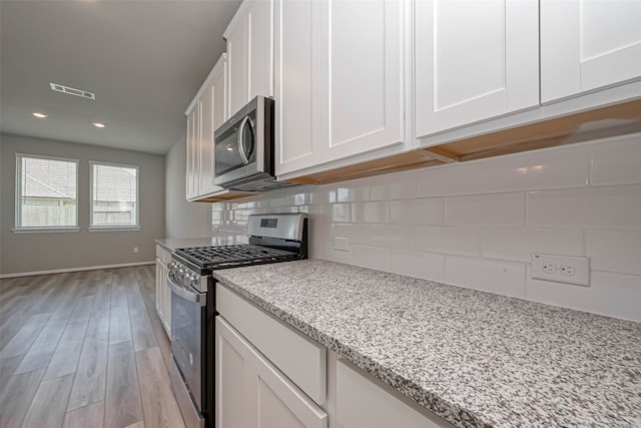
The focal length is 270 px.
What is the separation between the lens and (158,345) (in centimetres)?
248

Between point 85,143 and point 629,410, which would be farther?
point 85,143

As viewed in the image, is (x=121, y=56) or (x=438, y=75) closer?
(x=438, y=75)

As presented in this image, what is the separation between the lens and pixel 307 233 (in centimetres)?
164

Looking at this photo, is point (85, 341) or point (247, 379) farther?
point (85, 341)

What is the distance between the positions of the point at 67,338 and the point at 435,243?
11.2 ft

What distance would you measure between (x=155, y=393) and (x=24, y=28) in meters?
2.92

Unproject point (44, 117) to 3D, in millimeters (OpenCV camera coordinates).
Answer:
(-4075, -1420, 4023)

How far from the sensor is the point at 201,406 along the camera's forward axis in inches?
49.4

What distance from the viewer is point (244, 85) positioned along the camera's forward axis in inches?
66.2

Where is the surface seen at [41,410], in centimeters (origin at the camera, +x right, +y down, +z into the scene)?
(-168, 118, 164)

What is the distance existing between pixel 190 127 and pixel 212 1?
1428mm

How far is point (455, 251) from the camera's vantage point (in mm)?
993

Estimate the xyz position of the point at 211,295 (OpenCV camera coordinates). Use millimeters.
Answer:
(-494, 368, 1237)

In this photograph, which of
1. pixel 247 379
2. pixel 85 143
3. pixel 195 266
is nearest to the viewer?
pixel 247 379

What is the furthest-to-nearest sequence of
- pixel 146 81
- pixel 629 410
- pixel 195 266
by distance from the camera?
pixel 146 81, pixel 195 266, pixel 629 410

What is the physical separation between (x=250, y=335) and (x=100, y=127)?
522cm

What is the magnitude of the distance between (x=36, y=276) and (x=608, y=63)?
745 cm

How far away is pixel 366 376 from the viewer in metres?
0.53

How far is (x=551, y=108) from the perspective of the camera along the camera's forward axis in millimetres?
557

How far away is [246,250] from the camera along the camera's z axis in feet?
5.77

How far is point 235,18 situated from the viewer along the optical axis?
1.78 m

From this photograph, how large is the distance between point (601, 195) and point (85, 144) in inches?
292
